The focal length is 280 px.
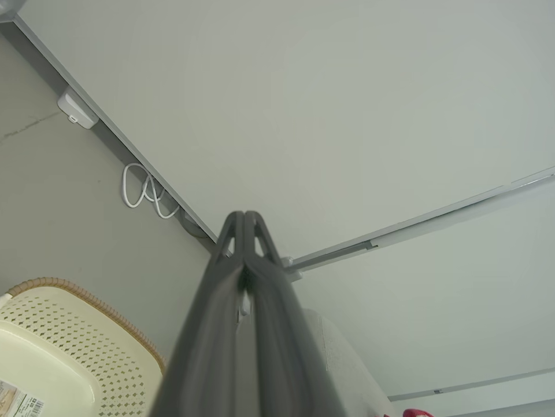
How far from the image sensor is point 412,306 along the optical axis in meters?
1.080

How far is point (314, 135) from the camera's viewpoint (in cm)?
69.0

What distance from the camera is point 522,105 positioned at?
2.109 feet

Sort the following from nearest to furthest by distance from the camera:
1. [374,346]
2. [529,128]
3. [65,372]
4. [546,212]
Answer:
[65,372] → [529,128] → [546,212] → [374,346]

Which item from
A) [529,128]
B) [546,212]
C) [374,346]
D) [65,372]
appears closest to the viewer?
[65,372]

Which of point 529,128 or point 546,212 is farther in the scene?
point 546,212

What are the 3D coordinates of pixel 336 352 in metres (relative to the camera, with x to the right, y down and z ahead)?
(0.132, 0.322, 0.645)

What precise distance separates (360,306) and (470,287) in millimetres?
371

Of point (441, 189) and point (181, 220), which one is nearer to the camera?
point (441, 189)

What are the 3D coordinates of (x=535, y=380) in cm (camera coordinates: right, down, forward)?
(114.7, 76.5, 129.2)

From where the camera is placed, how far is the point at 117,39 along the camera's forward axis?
55.0 centimetres

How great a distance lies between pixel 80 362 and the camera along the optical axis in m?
0.447

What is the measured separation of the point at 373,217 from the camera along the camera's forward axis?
2.777ft

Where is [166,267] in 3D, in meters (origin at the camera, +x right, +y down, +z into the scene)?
(-0.305, 0.164, 0.752)

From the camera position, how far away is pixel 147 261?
702 millimetres

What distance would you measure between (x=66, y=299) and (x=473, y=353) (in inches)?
59.81

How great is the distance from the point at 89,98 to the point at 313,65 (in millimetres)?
531

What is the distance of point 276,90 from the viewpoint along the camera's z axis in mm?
623

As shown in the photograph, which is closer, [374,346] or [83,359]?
[83,359]

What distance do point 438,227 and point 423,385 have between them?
3.427 ft

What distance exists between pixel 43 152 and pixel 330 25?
65.3cm

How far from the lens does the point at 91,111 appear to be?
2.161 ft

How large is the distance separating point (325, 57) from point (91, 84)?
1.756 feet
